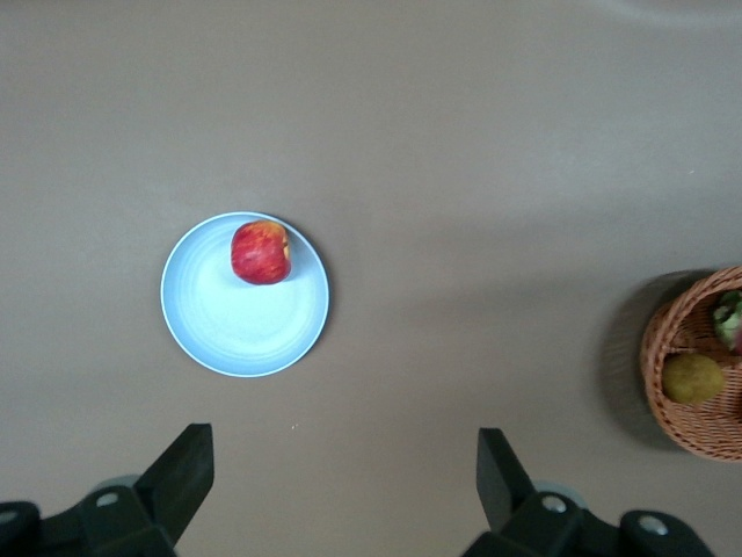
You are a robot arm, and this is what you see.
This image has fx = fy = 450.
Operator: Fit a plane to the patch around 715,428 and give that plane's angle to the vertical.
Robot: 39 deg
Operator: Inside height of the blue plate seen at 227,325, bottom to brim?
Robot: 1.8 cm
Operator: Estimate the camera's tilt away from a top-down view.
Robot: 7 deg
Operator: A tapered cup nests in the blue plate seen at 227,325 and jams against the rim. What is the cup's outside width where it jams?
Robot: 18.8 cm
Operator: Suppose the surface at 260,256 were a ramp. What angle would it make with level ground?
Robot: 8 deg
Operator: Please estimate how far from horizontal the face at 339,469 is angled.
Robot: 0 deg
